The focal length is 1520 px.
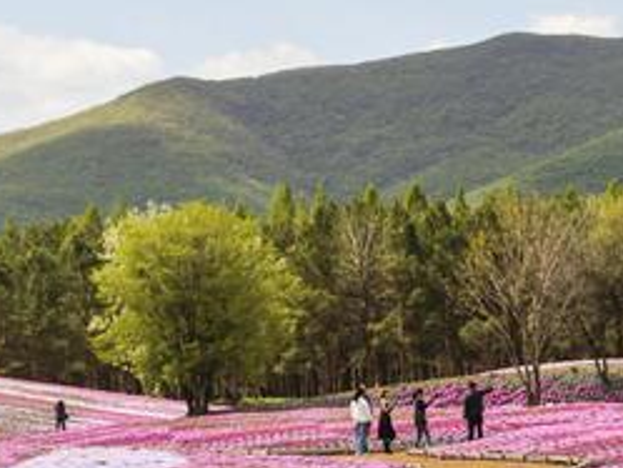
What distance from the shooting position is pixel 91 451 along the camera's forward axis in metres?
59.8

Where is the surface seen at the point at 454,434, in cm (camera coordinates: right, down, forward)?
(638, 891, 6786)

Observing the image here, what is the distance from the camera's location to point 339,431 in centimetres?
7125

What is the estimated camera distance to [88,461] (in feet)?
186

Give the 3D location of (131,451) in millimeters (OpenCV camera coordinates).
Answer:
(-6977, 8476, 60221)

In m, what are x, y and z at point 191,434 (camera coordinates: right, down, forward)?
(-5.63, 9.47, 72.94)

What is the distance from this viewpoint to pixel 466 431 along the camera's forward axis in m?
67.2

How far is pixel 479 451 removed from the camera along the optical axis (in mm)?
57476

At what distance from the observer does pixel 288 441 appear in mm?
67254

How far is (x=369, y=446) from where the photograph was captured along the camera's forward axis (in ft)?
205

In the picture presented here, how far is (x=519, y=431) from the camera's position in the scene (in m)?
64.4

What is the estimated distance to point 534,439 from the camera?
59.7m
